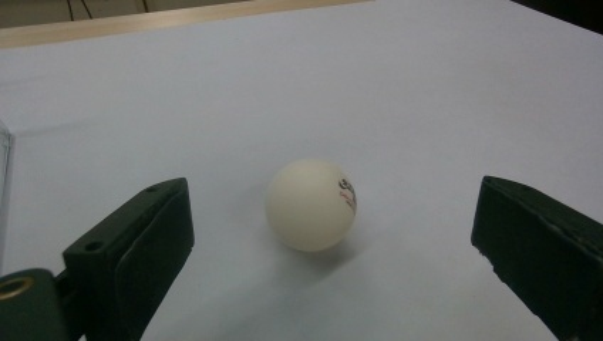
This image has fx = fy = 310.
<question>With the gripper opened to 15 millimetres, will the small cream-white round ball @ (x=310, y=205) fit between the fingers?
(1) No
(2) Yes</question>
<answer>(1) No</answer>
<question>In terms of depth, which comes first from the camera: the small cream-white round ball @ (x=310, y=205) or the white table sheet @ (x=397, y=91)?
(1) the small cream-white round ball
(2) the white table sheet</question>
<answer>(1) the small cream-white round ball</answer>
